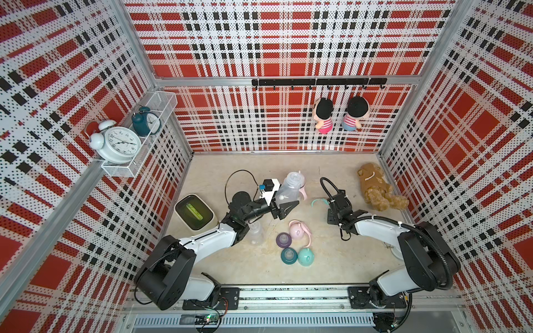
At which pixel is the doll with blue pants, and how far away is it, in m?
(358, 107), 0.939 m
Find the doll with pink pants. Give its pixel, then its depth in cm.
(322, 110), 96.0 cm
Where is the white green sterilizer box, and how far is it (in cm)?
(195, 214), 91.6 cm
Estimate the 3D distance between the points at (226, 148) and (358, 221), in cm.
91.8
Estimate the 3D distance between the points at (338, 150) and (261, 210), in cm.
78.0
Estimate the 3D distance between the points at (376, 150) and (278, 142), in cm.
61.6
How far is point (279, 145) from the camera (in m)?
1.273
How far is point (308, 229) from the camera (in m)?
0.917
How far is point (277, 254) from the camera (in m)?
0.857
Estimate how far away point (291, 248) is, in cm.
87.5
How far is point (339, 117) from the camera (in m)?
1.108
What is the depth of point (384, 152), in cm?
124.1
